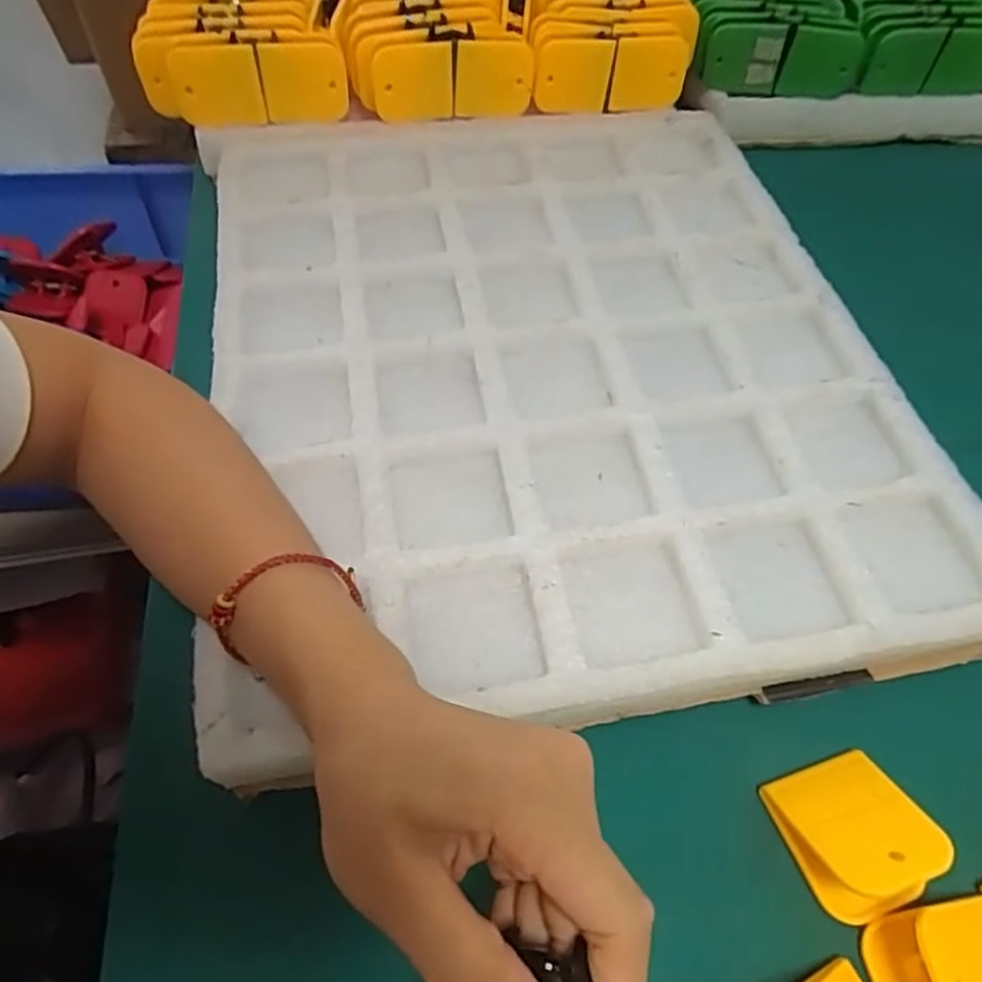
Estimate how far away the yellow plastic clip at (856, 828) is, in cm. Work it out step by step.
Edges: (823, 760), (904, 907)
Actual size ≈ 6.4 cm
Apparent size = √((904 - 823)² + (907 - 760)²) = 168 px
Focal length ≈ 690 px
Depth = focal length · actual size / apparent size = 690 · 6.4 / 168 = 26.3 cm
